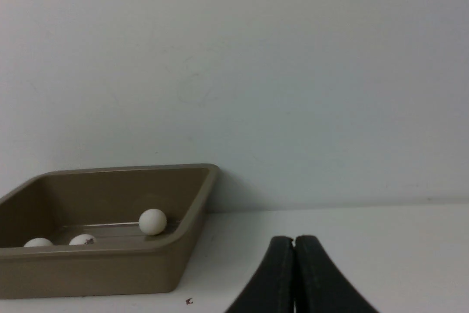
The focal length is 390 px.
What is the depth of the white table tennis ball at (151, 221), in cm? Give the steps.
Physical size ≈ 3.9 cm
Edge pixels: (139, 221), (166, 221)
Size in pixels = 166 - 139 = 27 px
Depth = focal length × physical size / size in pixels = 390 × 3.9 / 27 = 56.3 cm
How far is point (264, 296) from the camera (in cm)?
8.2
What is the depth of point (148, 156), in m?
0.636
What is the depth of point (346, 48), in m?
0.548
